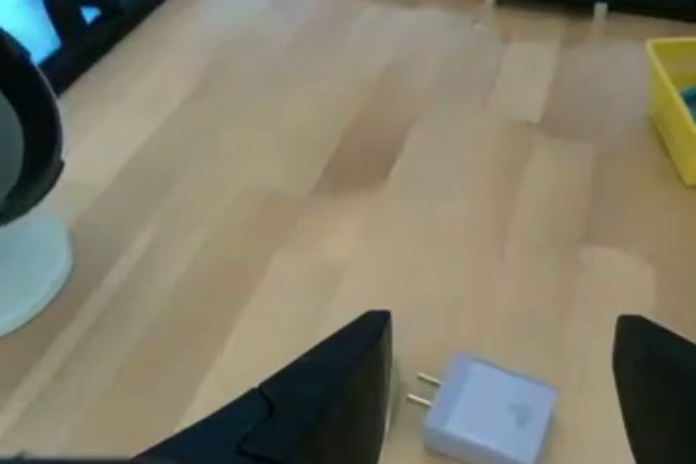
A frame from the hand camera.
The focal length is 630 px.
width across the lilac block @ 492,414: 5.7 cm
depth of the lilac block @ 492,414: 29.9 cm
